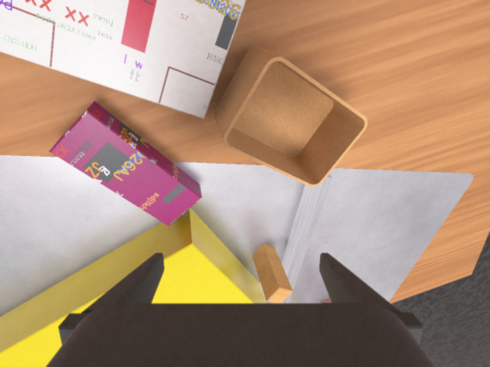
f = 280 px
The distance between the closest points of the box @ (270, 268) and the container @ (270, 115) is 8.8 centimeters.
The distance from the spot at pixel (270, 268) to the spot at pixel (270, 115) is 12.6 centimeters.
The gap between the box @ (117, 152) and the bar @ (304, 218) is 8.4 centimeters.
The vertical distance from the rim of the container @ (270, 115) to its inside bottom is 3.8 centimeters.
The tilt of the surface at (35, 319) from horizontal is 90°.
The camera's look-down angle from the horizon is 55°.
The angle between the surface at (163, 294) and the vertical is 90°.
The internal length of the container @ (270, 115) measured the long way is 7.1 centimeters.
